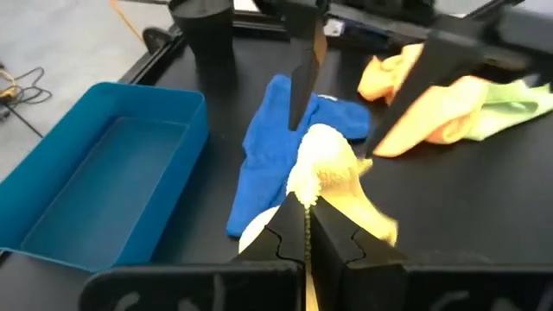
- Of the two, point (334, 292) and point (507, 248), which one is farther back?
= point (507, 248)
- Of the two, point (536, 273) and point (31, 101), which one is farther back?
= point (31, 101)
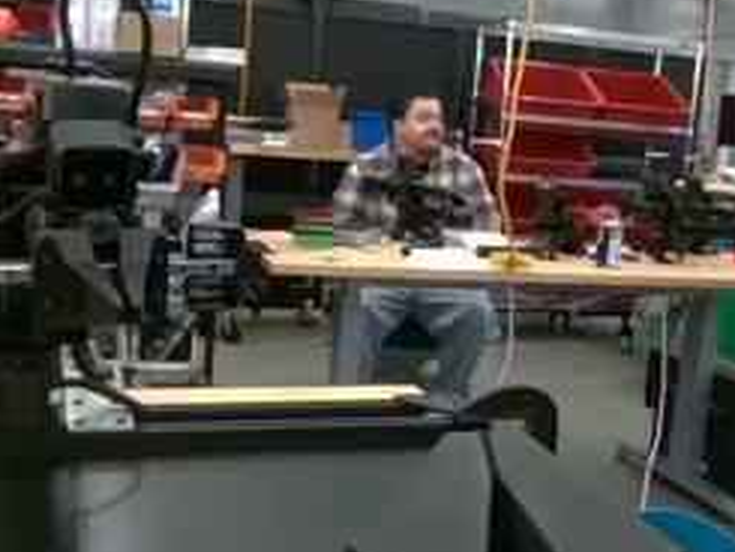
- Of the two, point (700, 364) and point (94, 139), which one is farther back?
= point (700, 364)
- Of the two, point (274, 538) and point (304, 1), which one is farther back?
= point (304, 1)
